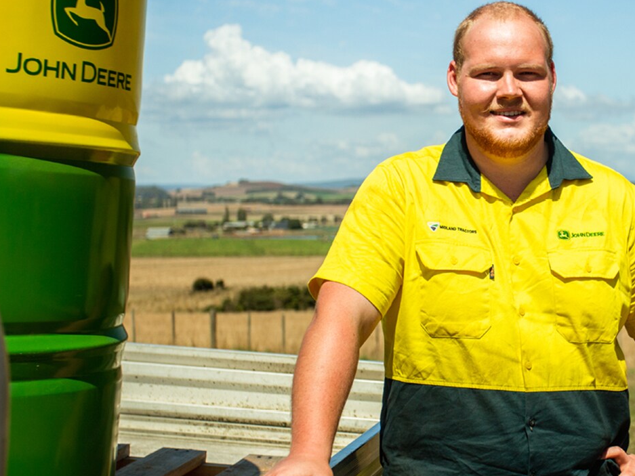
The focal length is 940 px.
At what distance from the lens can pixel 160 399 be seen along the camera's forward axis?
4187mm

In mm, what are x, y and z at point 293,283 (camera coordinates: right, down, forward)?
(-1437, 2761, 56948)

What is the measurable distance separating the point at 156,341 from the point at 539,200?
95.8 ft

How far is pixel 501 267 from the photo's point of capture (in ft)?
7.31

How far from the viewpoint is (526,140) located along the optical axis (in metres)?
2.24

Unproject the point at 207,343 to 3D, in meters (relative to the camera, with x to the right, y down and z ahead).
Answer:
(-3.44, 3.30, 29.28)

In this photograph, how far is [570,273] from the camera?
7.32 ft

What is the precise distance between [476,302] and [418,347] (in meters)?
0.17

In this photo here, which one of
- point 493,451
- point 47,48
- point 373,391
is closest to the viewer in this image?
point 47,48

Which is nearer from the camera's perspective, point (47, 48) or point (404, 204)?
point (47, 48)

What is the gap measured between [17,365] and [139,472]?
101 cm

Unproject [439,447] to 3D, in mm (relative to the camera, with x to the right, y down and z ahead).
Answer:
(288, 493, 2202)

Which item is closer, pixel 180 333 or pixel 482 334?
pixel 482 334

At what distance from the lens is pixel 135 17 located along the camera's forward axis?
76.7 inches

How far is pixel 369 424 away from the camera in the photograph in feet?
12.7

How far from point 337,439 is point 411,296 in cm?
182

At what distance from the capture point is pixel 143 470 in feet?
8.82

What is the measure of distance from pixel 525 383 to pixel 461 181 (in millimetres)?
509

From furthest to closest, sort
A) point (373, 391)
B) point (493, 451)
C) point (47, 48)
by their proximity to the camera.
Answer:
point (373, 391), point (493, 451), point (47, 48)

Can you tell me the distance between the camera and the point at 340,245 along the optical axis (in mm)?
2140

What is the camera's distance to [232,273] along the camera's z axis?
209 ft

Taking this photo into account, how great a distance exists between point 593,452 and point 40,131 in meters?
1.45
